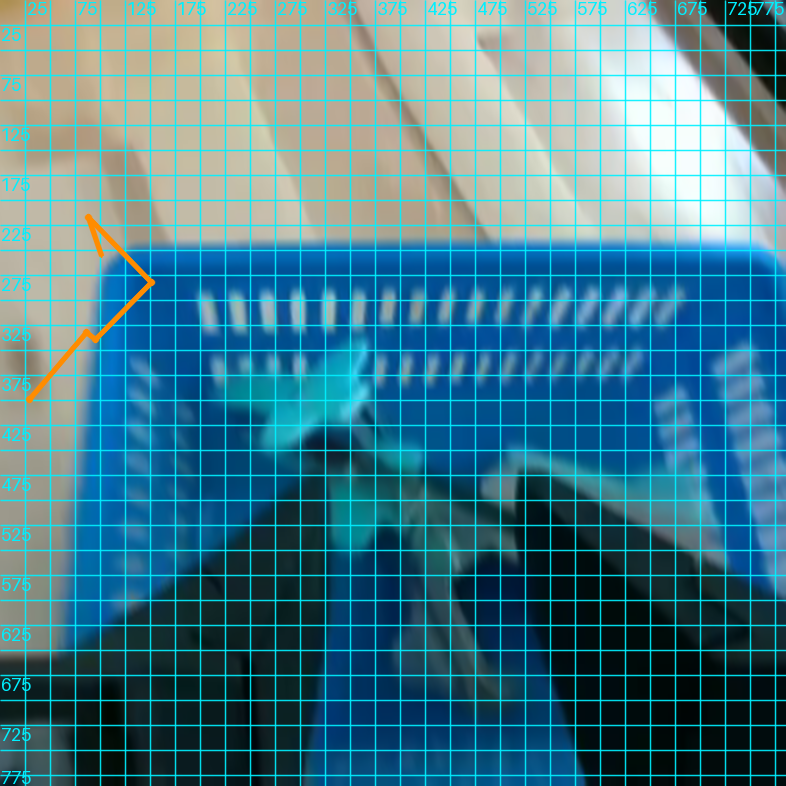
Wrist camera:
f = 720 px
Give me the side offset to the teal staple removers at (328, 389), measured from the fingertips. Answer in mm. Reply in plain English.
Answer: 20 millimetres left, approximately.
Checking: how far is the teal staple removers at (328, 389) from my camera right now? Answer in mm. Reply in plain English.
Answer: I'd estimate 149 millimetres.
